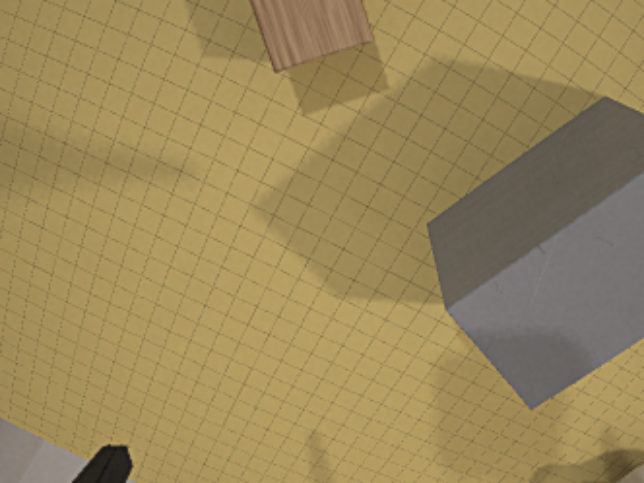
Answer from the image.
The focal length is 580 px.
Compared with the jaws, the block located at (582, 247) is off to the right.
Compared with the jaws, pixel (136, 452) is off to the left.
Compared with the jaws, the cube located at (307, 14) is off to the left.
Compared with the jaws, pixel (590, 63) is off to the right.
